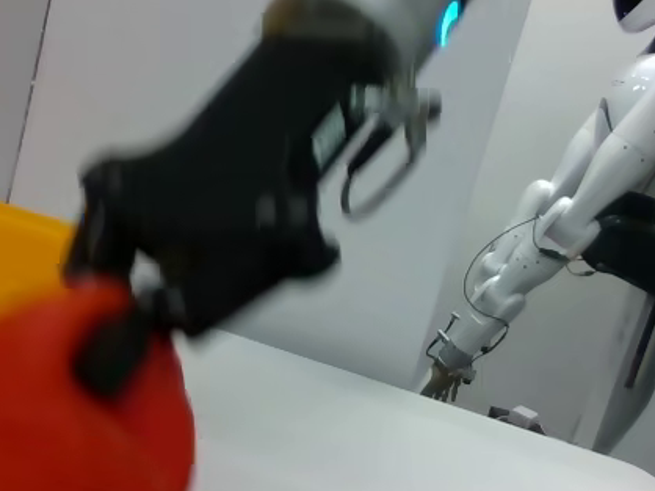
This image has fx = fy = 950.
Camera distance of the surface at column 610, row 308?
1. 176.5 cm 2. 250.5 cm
2

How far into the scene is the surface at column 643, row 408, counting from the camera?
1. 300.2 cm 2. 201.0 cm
2

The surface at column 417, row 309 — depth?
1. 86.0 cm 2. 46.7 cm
1

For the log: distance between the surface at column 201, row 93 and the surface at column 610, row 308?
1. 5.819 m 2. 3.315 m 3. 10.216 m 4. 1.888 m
4

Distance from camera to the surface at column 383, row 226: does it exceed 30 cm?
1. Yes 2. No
1

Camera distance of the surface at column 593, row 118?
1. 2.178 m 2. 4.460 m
1

